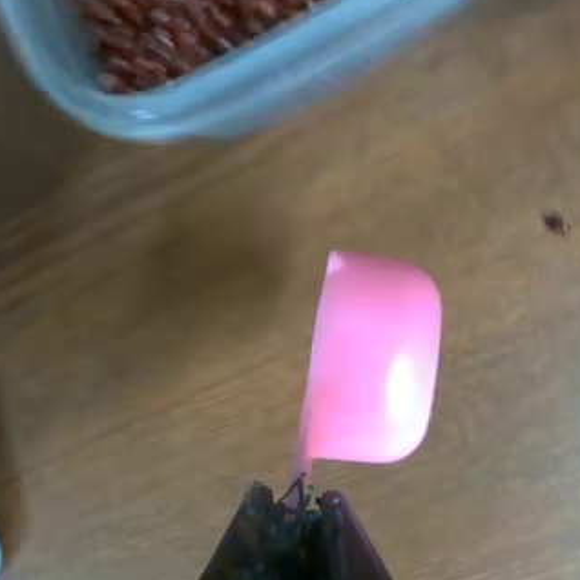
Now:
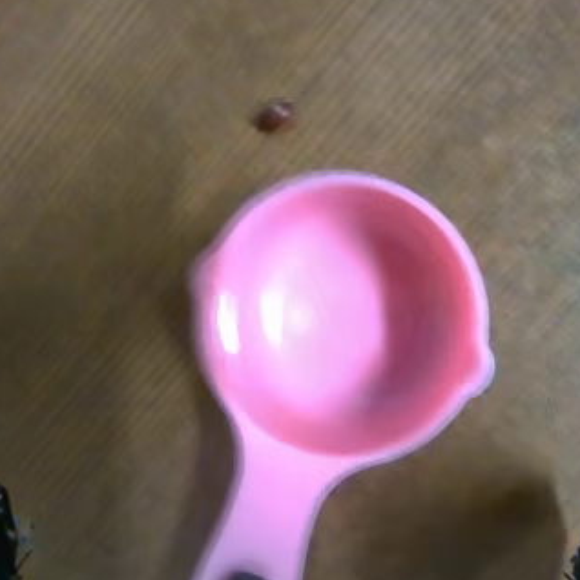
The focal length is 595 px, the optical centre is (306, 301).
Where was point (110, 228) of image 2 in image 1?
[428, 240]
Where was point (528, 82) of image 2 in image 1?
out of view
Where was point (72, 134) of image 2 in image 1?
[425, 172]
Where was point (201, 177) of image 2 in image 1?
[497, 236]
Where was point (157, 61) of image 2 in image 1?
[498, 154]
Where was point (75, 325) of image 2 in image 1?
hidden
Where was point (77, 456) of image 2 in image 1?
hidden
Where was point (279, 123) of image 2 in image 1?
[558, 227]
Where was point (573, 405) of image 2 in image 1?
out of view
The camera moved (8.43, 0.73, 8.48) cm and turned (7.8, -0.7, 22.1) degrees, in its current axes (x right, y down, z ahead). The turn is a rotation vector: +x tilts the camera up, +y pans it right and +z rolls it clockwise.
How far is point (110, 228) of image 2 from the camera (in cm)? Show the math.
Same point in image 1: (428, 240)
Lens distortion: small
With the camera's turn undone = (428, 240) rotated by (-7.8, 0.7, -22.1) degrees = (418, 277)
Disparity in x = 418 - 110 = 308 px
Pixels from centre = 418 - 306 = 112 px
Depth = (focal length * move right - pixels from centre * move ahead) / disparity = (595 * 8.43 - 112 * 8.48) / 308 = (5015.85 - 949.76) / 308 = 4066.09 / 308 = 13.2 cm
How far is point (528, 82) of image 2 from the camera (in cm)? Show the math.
Same point in image 1: out of view, so can't triangulate
Depth by eye ≈ 11.1 cm
